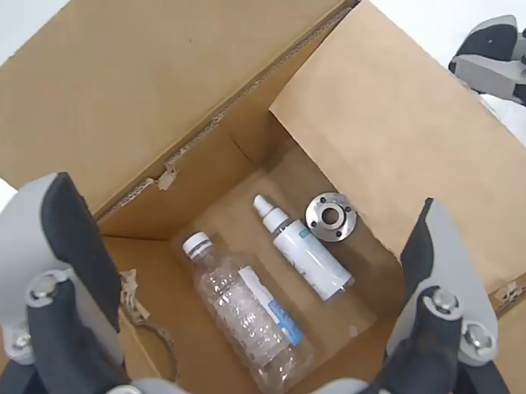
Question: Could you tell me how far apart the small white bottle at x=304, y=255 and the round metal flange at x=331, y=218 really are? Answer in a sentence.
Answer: The vector from the small white bottle at x=304, y=255 to the round metal flange at x=331, y=218 has a length of 5.4 centimeters.

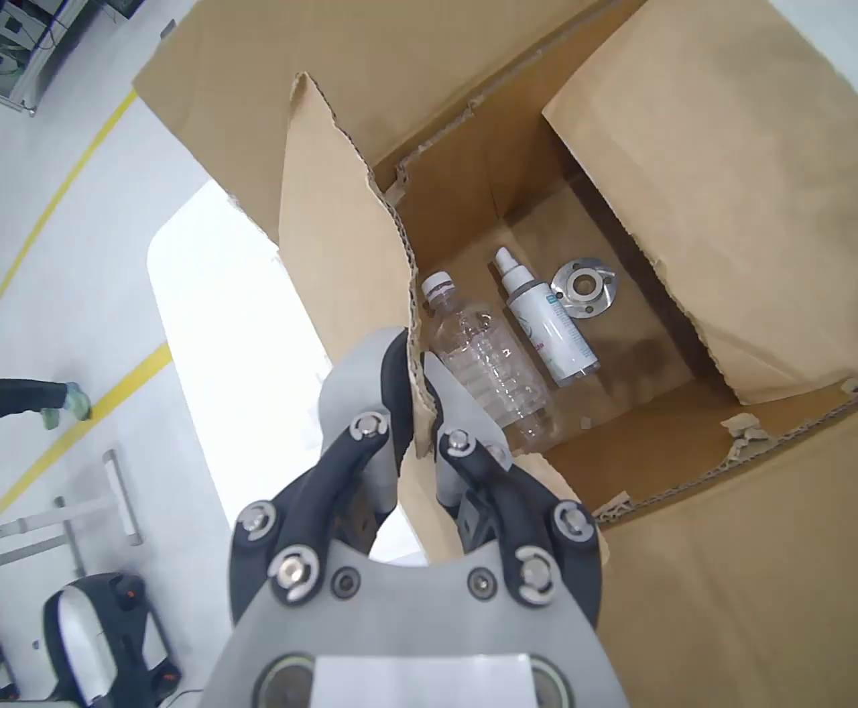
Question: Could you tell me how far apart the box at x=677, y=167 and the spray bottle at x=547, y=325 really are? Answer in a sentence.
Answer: The vector from the box at x=677, y=167 to the spray bottle at x=547, y=325 has a length of 13.8 centimeters.

